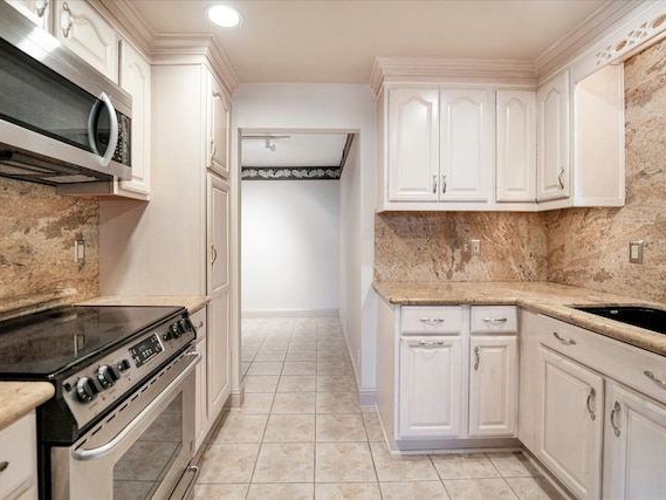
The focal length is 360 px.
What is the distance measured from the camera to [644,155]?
185cm

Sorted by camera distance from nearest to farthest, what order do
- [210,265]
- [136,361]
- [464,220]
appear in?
[136,361], [210,265], [464,220]

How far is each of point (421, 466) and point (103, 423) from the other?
165cm

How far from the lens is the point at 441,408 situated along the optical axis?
2.01m

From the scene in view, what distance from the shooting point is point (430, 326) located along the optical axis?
6.54 feet

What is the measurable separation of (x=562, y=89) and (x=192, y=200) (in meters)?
2.31

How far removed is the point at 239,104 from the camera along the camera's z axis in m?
2.68

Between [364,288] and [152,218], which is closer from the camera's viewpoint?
[152,218]

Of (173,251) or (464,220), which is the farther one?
(464,220)

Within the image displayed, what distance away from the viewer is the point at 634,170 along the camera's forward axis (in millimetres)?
1906

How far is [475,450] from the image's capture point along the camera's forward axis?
2100 mm

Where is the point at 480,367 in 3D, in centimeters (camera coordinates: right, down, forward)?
(84, 67, 201)

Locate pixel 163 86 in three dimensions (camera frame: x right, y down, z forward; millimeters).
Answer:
(-973, -942, 2075)

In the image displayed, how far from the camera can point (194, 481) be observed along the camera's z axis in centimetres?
172

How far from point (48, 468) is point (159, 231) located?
4.46 feet

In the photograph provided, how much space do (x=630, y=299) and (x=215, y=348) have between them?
2397 mm

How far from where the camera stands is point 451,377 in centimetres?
200

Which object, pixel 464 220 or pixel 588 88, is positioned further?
pixel 464 220

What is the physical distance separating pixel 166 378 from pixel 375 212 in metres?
1.77

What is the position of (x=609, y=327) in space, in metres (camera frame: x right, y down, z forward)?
(1.05, 0.29, 1.33)

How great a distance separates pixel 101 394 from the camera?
105 centimetres

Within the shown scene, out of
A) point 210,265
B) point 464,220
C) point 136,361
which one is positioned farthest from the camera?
point 464,220

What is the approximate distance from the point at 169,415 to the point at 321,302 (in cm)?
424
